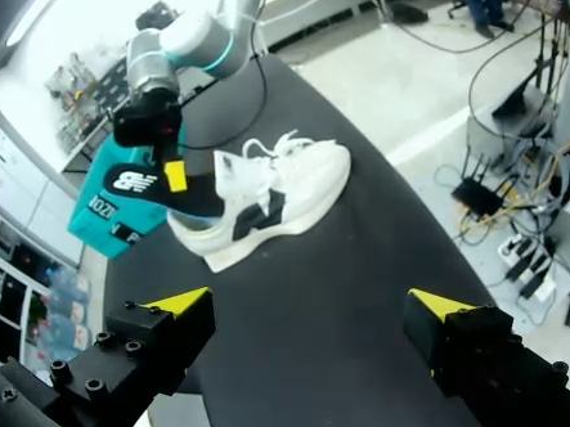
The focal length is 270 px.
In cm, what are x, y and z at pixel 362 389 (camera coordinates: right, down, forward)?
(7.9, 19.7, 24.6)

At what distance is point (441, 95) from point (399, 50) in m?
0.809

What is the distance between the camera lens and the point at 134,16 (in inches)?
79.37

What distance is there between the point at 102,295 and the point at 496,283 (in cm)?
269.8

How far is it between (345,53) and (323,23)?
39.62 inches

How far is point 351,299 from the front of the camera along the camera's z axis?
0.311 meters

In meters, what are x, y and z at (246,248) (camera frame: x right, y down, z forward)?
(-0.061, 0.056, 0.421)

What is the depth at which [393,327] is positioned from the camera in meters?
0.270

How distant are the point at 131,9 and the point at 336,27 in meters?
2.462

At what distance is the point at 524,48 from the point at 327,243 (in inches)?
97.08

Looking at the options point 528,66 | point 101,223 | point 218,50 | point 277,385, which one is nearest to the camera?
point 277,385

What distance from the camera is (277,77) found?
0.742 metres

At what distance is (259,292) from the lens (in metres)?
0.377

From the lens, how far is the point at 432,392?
0.681ft

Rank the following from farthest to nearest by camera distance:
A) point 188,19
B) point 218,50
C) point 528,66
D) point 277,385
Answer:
point 528,66, point 218,50, point 188,19, point 277,385

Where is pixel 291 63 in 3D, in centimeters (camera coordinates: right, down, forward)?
(4.2, -157.3, 255.8)

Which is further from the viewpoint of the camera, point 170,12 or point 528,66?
point 170,12

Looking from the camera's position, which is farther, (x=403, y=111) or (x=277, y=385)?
(x=403, y=111)

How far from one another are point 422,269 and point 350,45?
2.693 m

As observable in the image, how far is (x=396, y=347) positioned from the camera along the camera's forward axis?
25.5cm

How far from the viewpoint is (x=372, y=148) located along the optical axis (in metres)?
0.421

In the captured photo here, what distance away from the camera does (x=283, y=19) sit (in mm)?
2647

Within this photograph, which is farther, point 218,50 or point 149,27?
point 149,27
